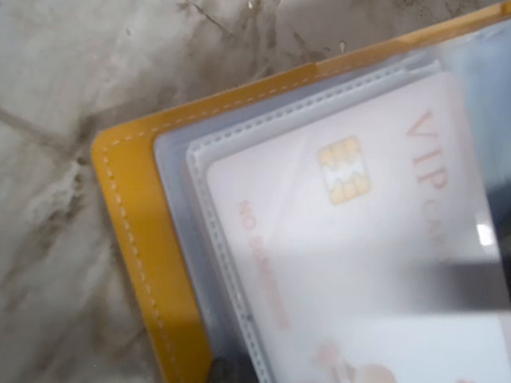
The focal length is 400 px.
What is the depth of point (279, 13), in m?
0.124
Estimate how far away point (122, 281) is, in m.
0.093
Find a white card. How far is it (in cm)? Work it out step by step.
Pixel: (357, 243)
Edges: (243, 330), (500, 268)
Size in the image = √((500 - 243)² + (330 - 268)²) = 264 px
True size ≈ 5.8 cm
Depth = focal length · true size / size in the image = 400 · 5.8 / 264 = 8.8 cm
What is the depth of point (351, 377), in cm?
8.4
